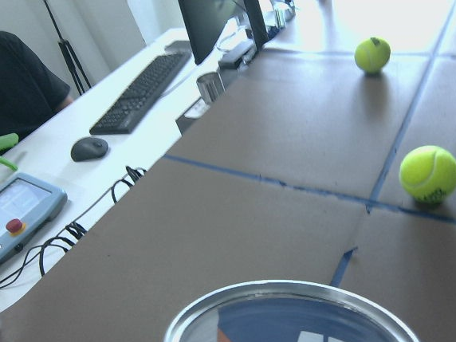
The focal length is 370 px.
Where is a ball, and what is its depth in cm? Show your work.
Pixel: (429, 175)
Edges: (409, 152), (450, 194)
Apparent size = √((450 - 409)² + (194 - 152)²) = 59 px
Physical size ≈ 6.9 cm
Depth = focal length × physical size / apparent size = 370 × 6.9 / 59 = 43.3 cm
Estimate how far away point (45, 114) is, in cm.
124.3
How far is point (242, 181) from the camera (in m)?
0.599
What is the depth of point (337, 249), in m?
0.461
